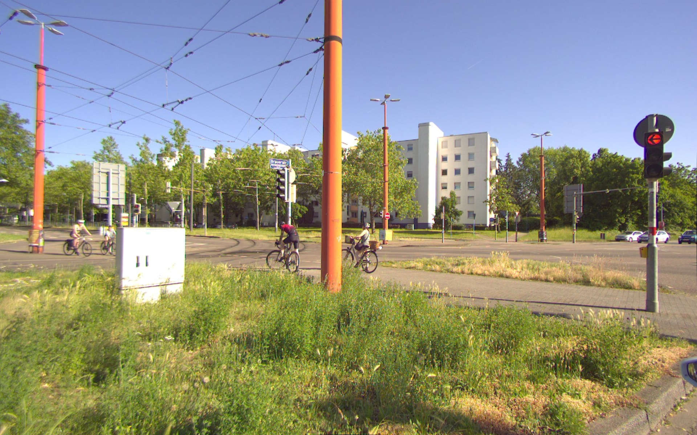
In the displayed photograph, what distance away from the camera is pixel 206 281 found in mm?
7732

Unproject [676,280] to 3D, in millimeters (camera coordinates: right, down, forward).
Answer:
(8949, 1605, 9846)

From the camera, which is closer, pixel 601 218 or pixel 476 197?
pixel 601 218

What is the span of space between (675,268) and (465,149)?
2424 inches

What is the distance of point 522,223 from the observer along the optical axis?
207ft

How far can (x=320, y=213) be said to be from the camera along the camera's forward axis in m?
7.60

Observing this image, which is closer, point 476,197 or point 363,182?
point 363,182

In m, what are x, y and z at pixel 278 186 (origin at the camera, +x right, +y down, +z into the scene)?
(-2.58, -1.16, 12.61)

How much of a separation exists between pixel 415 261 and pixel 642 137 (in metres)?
7.75

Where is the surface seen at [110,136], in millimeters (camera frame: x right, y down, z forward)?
(-37485, -12572, 55662)

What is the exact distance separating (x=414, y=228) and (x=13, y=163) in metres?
65.1

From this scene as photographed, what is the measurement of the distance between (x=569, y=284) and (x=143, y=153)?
5463 centimetres

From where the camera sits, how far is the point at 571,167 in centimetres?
7354

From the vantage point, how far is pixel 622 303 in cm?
694

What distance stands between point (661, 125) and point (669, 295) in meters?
3.79

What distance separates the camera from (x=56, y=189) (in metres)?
68.3

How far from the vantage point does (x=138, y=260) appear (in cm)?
668

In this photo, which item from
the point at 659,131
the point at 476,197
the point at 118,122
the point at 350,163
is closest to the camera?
the point at 659,131

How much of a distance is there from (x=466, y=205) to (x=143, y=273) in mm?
69677

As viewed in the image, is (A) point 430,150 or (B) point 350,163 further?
(A) point 430,150

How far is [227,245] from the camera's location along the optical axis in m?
25.4

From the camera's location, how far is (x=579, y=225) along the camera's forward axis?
189ft

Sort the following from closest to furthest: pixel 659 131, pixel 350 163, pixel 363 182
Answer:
pixel 659 131 → pixel 363 182 → pixel 350 163
